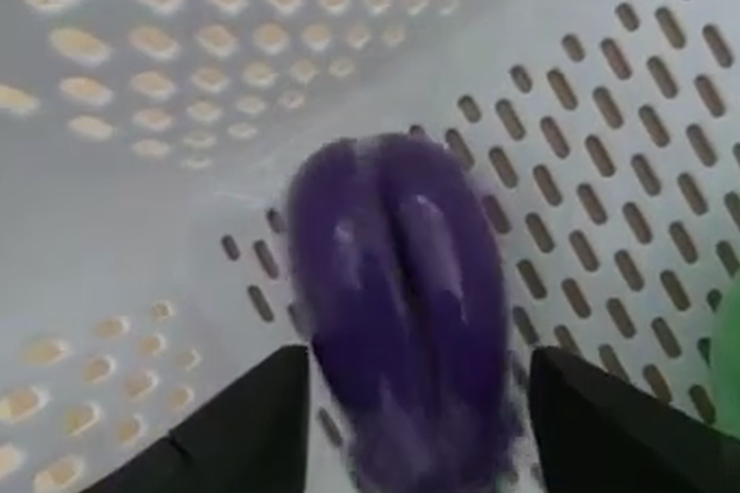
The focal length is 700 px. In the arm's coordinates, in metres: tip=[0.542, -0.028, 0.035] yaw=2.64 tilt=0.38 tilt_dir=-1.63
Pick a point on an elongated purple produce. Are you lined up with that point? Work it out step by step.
Elongated purple produce: pixel (401, 323)
Spot straight below the gripper: (427, 384)
Offset right in the picture ~ -0.003 m
Offset up in the picture ~ 0.010 m
Picture right, in the arm's axes = (cos(yaw), sin(yaw)) = (cos(2.64), sin(2.64)) = (-0.877, 0.481)
Picture up, in the arm's axes = (-sin(yaw), cos(yaw)) = (-0.481, -0.877)
Move = offset right * picture right + offset up * picture up = -0.003 * (-0.877, 0.481) + 0.010 * (-0.481, -0.877) = (-0.002, -0.010) m
New position = tip + move = (0.542, -0.028) + (-0.002, -0.010) = (0.540, -0.038) m
Distance to move = sqrt((-0.002)**2 + (-0.010)**2) = 0.010 m
Lined up (within 0.02 m)? 0.010 < 0.02, so yes
